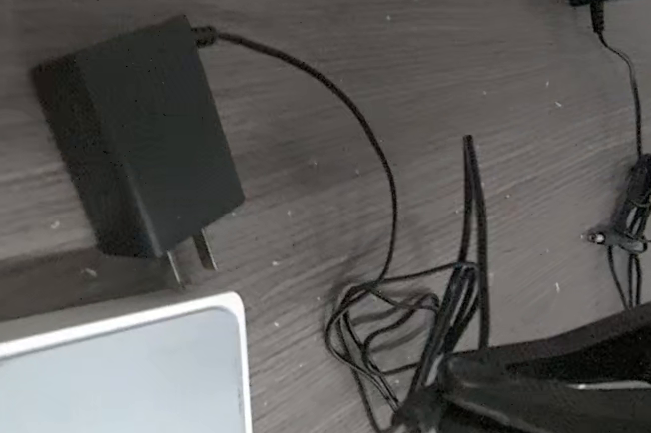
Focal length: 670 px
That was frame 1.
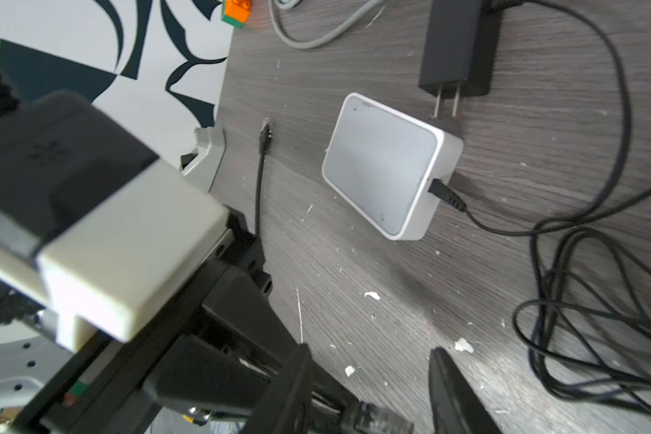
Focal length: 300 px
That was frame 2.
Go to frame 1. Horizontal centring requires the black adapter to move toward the right.
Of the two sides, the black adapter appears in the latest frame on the right.
